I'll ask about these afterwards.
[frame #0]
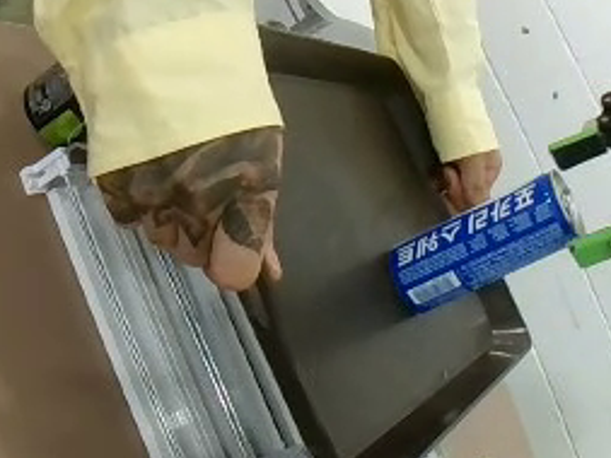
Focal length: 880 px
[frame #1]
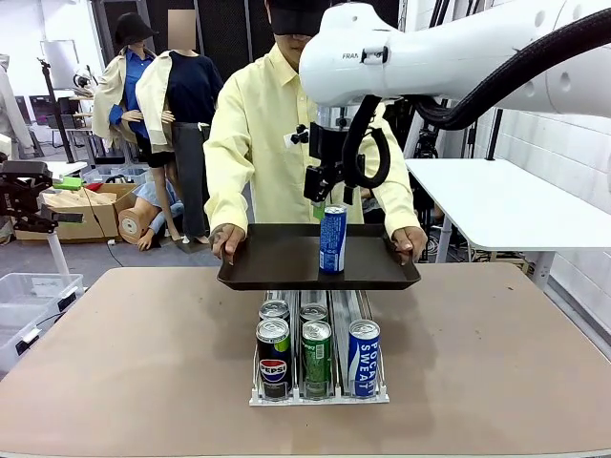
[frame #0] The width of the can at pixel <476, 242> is 0.051 meters.
